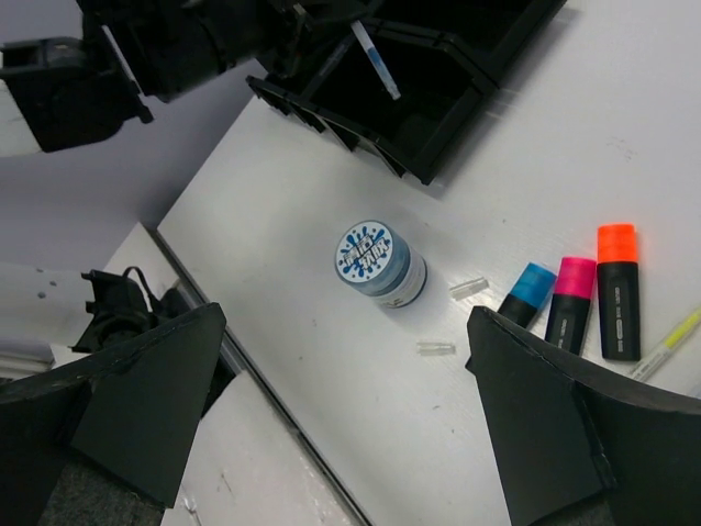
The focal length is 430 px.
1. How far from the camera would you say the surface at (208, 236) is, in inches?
25.2 inches or so.
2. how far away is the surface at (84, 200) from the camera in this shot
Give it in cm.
Approximately 68.0 centimetres.
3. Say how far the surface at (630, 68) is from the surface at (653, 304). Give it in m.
Just about 0.226 metres.
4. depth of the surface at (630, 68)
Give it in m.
The depth is 0.386 metres.
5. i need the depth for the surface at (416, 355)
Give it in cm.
Roughly 39.8 centimetres.
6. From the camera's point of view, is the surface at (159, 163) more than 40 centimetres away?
yes
